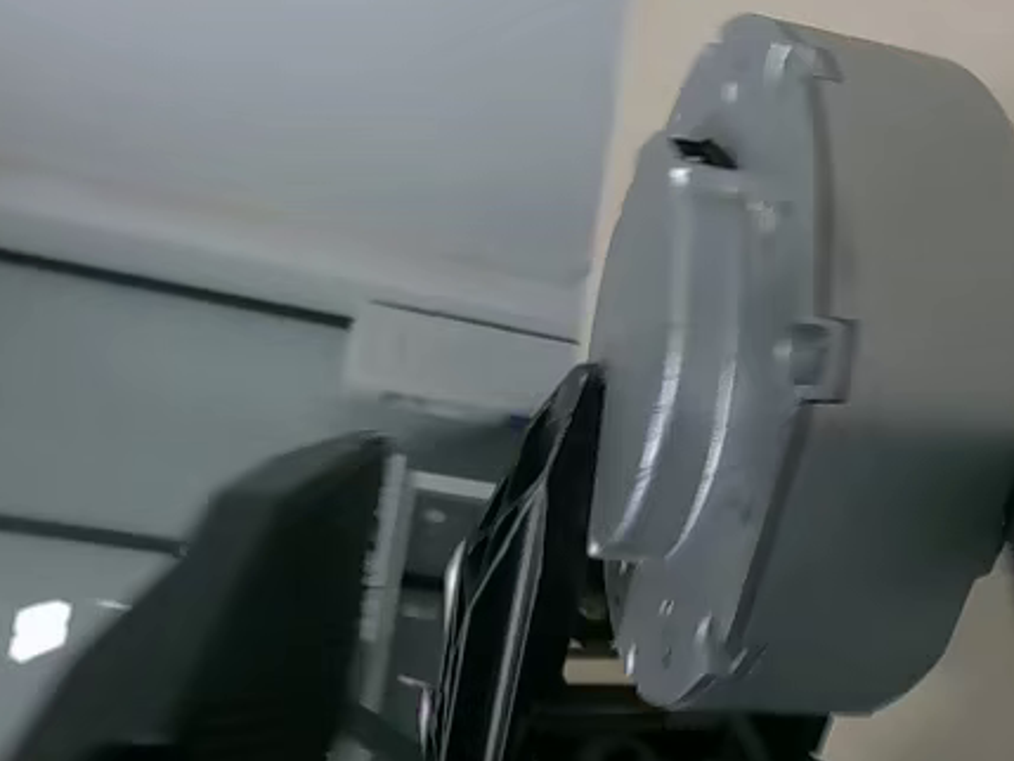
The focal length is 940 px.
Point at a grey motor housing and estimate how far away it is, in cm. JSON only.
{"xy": [819, 317], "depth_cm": 7.7}
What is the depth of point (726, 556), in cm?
8.6
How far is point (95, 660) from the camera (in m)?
0.065
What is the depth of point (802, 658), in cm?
8.8
